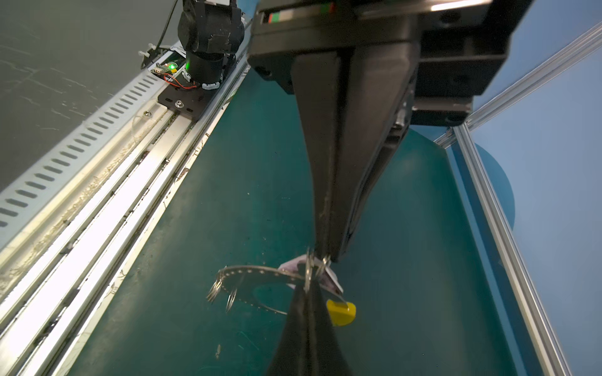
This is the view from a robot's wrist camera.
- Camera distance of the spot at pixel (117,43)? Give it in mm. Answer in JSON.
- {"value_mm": 373}
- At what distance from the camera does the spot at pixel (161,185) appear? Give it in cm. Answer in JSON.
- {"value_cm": 29.8}
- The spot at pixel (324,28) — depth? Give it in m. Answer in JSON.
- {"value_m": 0.080}
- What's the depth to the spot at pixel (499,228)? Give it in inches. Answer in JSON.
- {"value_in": 19.7}
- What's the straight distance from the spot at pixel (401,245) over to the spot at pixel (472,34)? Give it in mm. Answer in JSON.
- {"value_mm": 440}
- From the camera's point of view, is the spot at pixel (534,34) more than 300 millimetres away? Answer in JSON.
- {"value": true}
